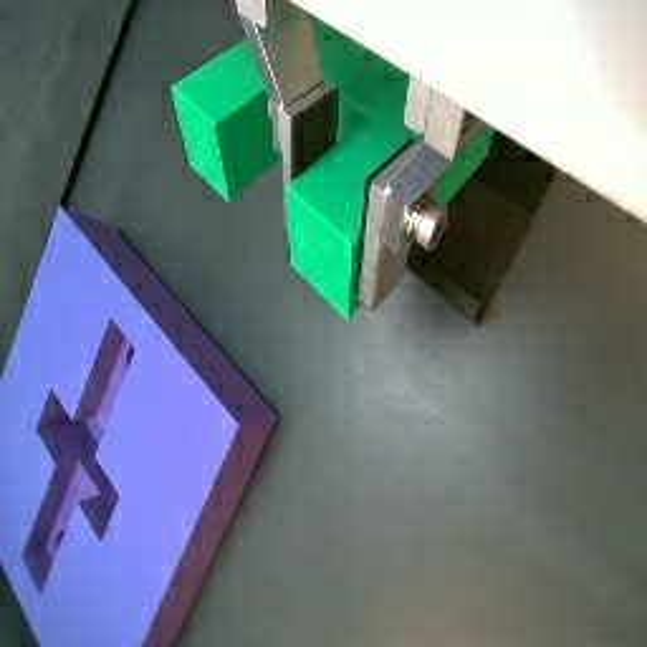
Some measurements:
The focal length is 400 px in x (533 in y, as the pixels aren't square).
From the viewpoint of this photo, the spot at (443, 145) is ten centimetres away.
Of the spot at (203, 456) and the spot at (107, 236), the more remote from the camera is the spot at (107, 236).
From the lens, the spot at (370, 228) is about twelve centimetres away.
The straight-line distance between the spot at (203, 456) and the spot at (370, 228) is nineteen centimetres.
